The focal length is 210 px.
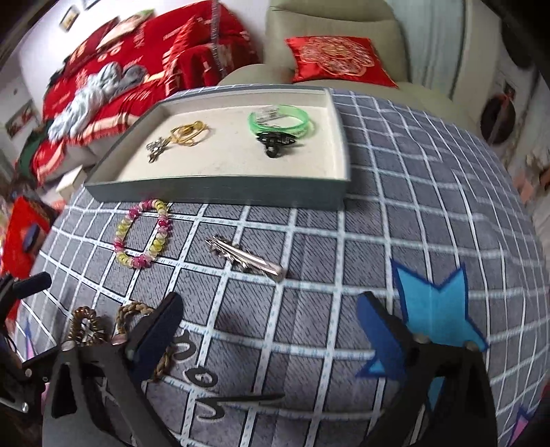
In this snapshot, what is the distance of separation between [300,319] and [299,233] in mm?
64

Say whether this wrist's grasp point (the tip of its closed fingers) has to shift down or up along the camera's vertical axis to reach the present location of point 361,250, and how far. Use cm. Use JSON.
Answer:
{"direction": "up", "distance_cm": 2.5}

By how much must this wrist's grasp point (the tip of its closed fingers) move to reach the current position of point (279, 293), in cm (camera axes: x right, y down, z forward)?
(0.6, 0.2, 0.6)

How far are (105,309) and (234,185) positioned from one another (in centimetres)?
15.4

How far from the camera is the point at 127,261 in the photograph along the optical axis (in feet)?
0.484

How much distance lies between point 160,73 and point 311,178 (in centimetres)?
149.9

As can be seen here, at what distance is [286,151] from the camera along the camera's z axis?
208 millimetres

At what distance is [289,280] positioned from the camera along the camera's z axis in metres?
0.139

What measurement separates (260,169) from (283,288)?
4.56 inches

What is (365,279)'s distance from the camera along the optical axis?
0.441 feet

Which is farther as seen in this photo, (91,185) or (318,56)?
(318,56)

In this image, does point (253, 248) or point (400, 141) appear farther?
point (400, 141)

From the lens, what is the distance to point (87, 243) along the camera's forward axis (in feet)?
0.564

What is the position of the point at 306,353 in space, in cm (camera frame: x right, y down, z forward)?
(2.3, 7.2, 11.3)

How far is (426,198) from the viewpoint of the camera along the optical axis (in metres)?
0.168

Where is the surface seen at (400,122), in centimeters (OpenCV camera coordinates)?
(20.3, -17.4, 24.8)

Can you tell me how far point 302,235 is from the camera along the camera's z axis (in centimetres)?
15.7

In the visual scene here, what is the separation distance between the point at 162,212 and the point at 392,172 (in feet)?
0.756

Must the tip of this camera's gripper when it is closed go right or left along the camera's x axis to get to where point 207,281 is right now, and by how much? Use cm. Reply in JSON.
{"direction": "left", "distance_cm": 4.5}

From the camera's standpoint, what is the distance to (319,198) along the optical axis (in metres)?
0.156

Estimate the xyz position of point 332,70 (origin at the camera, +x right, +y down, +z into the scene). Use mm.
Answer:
(233, -602, 577)

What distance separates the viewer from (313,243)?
15.2cm

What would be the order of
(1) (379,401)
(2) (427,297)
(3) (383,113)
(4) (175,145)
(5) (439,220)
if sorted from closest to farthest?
(1) (379,401) < (2) (427,297) < (5) (439,220) < (4) (175,145) < (3) (383,113)

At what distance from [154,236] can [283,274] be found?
117 millimetres

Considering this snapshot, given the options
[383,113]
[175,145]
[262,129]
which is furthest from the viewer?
[383,113]

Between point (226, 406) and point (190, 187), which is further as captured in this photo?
point (190, 187)

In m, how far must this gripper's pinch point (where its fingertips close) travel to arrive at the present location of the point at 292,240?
0.044
